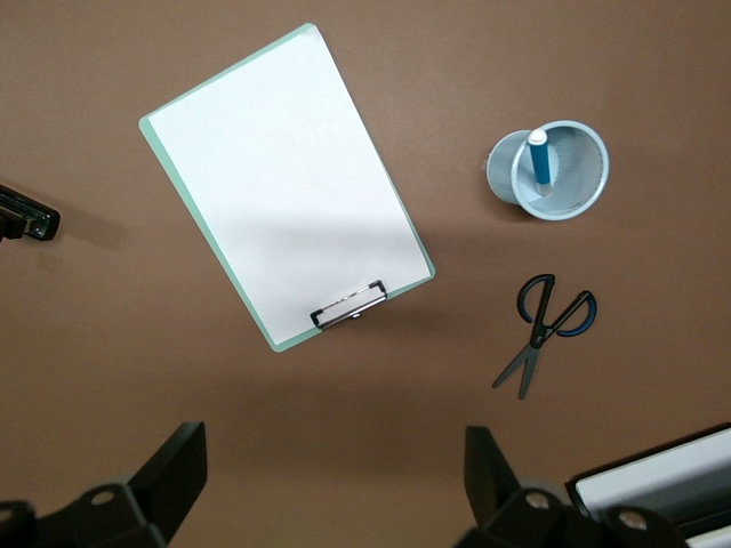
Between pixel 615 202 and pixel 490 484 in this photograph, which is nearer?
pixel 490 484

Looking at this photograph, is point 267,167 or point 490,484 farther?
point 267,167

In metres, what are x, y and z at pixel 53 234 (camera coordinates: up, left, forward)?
(0.049, 0.370, 0.514)

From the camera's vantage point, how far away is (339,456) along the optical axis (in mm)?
584

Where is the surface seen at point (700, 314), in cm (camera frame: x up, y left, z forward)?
(-4.7, -40.6, 53.5)

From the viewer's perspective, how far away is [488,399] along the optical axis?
56.3cm

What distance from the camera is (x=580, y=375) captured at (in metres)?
0.554

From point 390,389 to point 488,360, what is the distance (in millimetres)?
129

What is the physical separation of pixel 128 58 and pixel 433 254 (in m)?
0.397

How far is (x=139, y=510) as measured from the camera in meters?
0.103

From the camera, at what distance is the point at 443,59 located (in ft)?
1.543

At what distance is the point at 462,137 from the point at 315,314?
0.865 ft

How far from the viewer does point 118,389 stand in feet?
1.846

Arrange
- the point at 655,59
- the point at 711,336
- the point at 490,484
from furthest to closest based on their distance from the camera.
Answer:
1. the point at 711,336
2. the point at 655,59
3. the point at 490,484

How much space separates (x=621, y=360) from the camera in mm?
549

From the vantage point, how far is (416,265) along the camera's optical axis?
51.9cm

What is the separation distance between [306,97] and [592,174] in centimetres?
30.2
